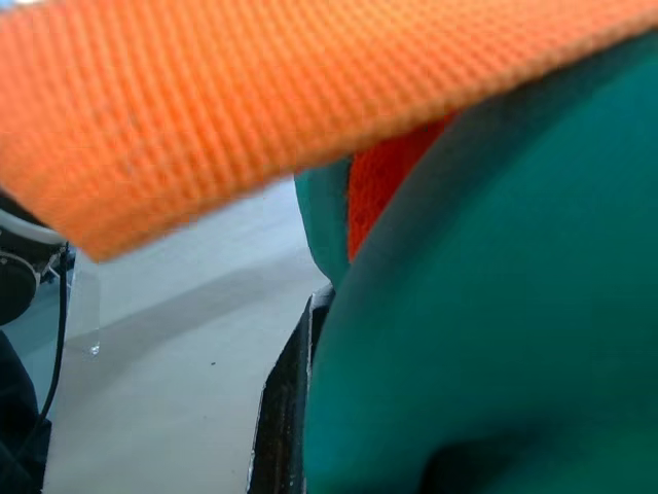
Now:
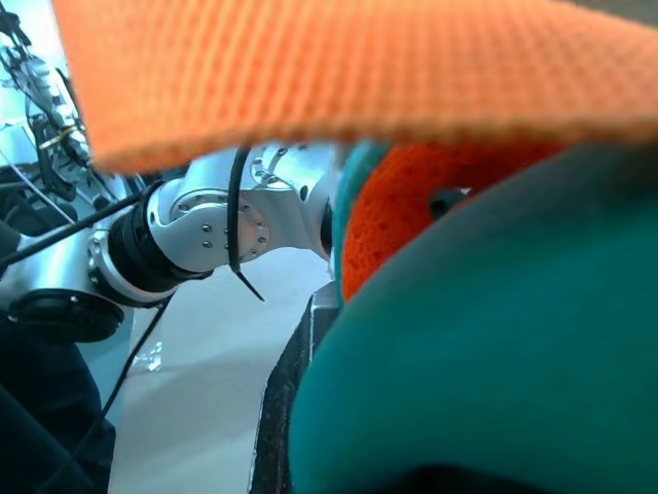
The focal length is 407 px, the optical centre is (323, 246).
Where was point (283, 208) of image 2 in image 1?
hidden
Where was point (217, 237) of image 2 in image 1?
hidden
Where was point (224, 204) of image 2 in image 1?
hidden
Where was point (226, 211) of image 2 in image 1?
hidden
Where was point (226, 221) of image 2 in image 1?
hidden
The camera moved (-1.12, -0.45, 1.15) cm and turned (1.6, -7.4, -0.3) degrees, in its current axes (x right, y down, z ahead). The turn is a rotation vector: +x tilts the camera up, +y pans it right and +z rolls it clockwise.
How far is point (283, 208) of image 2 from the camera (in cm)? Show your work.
In image 1: hidden, so can't triangulate
Depth ≈ 21.4 cm
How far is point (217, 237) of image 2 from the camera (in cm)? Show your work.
In image 1: hidden, so can't triangulate
Depth ≈ 23.4 cm
